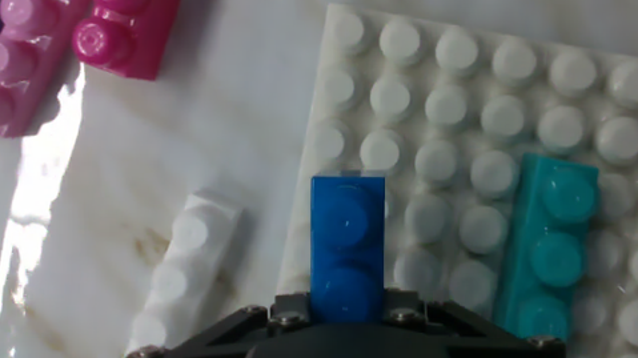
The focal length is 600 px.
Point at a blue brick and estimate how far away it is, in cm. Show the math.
Location: (556, 205)
Opposite edges: (508, 242), (585, 256)
Size in the image = sqrt((585 - 508)**2 + (256 - 242)**2) = 78 px
Real size ~ 4.2 cm
Distance = focal length * real size / size in the image = 600 * 4.2 / 78 = 32.3 cm
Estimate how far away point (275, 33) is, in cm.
37.9
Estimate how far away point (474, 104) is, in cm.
34.1
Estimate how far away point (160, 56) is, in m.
0.380
